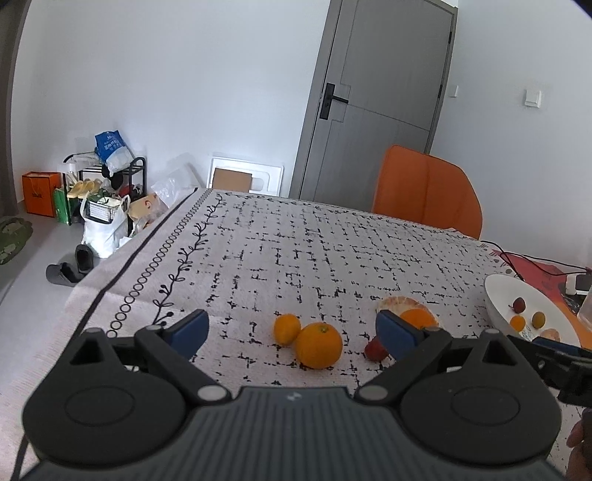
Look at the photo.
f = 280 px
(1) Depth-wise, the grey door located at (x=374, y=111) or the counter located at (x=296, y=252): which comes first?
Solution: counter
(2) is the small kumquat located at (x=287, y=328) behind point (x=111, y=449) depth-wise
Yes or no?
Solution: Yes.
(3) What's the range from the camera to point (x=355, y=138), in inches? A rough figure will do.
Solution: 64
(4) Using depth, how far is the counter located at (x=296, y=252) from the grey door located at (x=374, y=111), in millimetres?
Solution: 1537
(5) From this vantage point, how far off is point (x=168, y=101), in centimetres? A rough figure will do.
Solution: 144
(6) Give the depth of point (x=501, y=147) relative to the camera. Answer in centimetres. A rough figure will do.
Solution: 99
